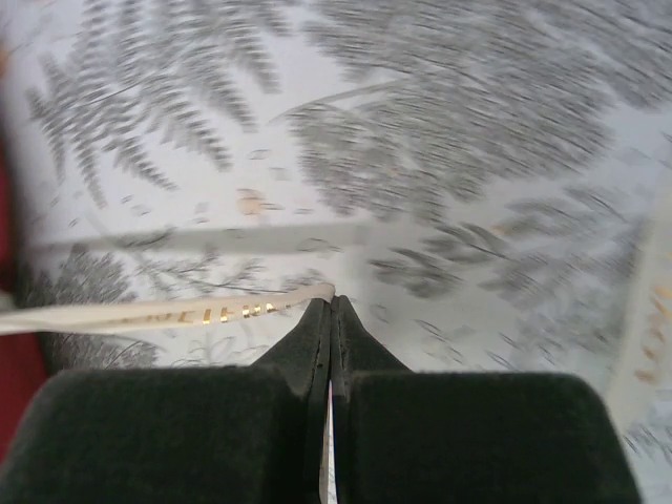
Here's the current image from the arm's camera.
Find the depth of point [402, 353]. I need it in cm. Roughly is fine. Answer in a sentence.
Point [402, 353] appears at a camera distance of 16 cm.
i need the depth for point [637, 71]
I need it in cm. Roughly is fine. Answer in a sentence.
Point [637, 71] appears at a camera distance of 13 cm.
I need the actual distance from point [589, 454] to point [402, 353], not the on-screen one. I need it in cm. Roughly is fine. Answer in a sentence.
The distance from point [589, 454] to point [402, 353] is 13 cm.
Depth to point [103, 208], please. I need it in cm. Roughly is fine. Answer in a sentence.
Point [103, 208] appears at a camera distance of 20 cm.
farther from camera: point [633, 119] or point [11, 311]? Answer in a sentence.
Between point [633, 119] and point [11, 311], the object deeper in the scene is point [11, 311].
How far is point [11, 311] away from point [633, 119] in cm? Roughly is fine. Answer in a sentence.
A straight line from point [11, 311] to point [633, 119] would be 30 cm long.
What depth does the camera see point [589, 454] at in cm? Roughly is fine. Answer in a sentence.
Point [589, 454] appears at a camera distance of 3 cm.
